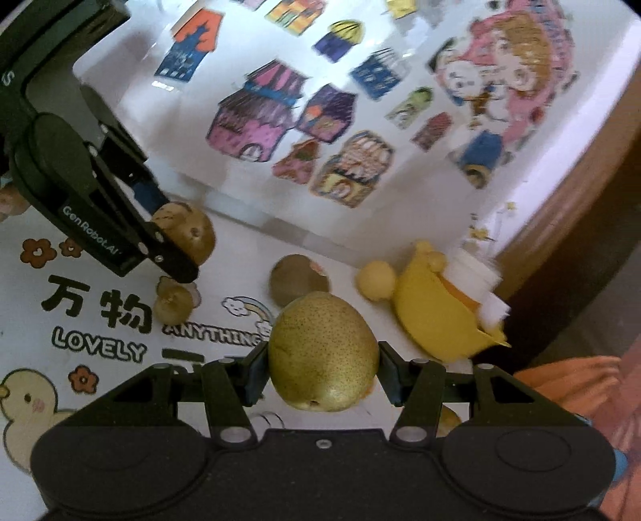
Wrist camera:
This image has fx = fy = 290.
Going straight from the surface at (371,174) to the surface at (259,356) covers 30.7cm.
The distance from the surface at (205,285) to the surface at (406,142) is 29.0cm.
In the real scene, the surface at (445,227) and the surface at (517,341) are separated by 36.9cm, point to point.
Between the surface at (259,356) and the surface at (205,285), the one lying at greater depth is the surface at (205,285).
From the viewpoint of this photo, the surface at (371,174) is 36.3cm away.
Ranking the surface at (517,341) and the surface at (560,331) by depth, the farther comes out as the surface at (517,341).
The camera sees the surface at (406,142) at a depth of 34.5cm.
From the look of it, the surface at (445,227) is 48.6cm from the camera.
